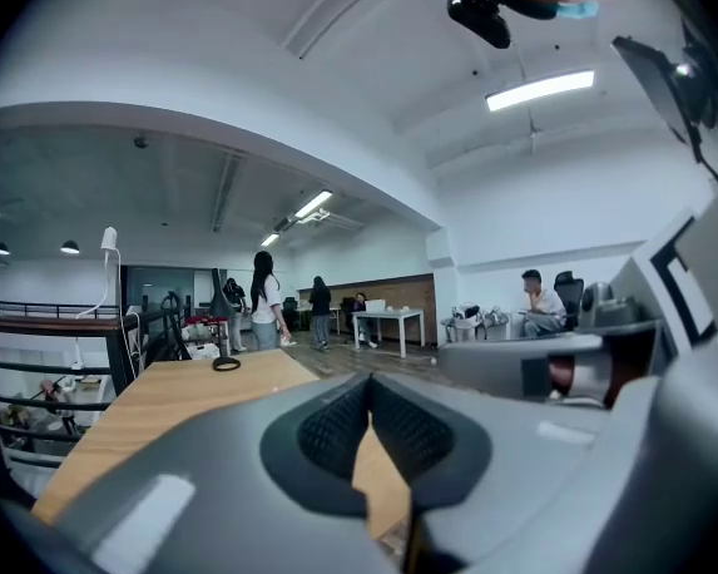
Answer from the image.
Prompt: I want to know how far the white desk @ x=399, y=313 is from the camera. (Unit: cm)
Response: Depth: 302.1 cm.

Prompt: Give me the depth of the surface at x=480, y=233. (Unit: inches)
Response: The surface at x=480, y=233 sits about 101.1 in away.

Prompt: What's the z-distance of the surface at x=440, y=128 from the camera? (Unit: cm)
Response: 203.3 cm or so.

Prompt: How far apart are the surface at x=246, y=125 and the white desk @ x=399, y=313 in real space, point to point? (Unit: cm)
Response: Straight line: 293.6 cm.

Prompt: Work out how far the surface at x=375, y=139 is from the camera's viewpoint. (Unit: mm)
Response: 1760 mm or so.

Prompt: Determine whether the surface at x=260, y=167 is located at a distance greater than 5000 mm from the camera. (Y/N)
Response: N

